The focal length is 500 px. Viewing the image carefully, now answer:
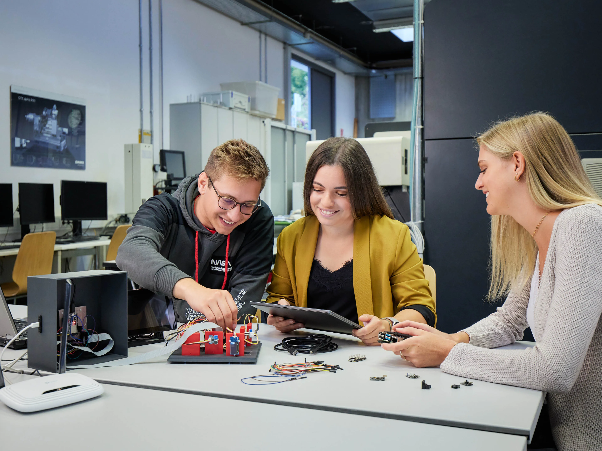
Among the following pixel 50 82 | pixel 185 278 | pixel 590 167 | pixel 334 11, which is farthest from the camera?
pixel 334 11

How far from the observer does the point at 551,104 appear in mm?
2492

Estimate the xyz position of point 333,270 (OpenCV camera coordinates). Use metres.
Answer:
(0.12, 0.17, 1.82)

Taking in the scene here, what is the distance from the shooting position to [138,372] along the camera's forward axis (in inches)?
47.5

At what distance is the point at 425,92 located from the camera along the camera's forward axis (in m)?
2.73

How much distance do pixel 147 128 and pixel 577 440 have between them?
19.1 feet

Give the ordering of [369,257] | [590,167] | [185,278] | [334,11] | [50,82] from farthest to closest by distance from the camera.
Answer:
[334,11]
[50,82]
[590,167]
[369,257]
[185,278]

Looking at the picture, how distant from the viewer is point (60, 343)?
47.2 inches

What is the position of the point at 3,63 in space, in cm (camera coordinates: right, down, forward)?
(-273, -149, 457)

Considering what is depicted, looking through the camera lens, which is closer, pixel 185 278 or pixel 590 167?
pixel 185 278

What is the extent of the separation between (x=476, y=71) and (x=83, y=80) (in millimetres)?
4310

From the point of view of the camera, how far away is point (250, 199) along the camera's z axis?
169cm

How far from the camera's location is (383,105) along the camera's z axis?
11781 millimetres

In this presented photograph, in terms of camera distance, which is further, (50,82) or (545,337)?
(50,82)

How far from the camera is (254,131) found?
7.46 meters

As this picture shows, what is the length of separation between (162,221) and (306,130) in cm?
741

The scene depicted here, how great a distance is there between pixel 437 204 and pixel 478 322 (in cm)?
136

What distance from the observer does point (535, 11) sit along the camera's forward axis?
247 centimetres

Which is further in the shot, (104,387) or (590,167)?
(590,167)

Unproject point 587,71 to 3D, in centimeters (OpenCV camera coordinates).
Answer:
(139, -75, 242)

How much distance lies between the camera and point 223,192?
5.51 ft

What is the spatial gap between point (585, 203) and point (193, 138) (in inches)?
222

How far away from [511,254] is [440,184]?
129 centimetres
